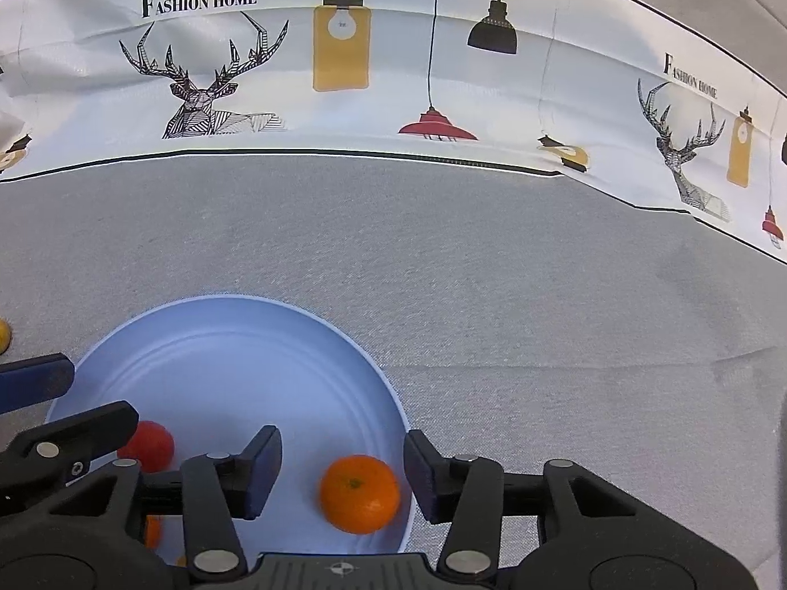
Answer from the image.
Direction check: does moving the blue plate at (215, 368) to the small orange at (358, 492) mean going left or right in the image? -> right
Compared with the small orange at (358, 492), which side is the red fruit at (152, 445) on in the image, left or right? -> left
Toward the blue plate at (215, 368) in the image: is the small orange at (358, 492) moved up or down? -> up
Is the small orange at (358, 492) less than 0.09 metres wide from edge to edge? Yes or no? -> yes
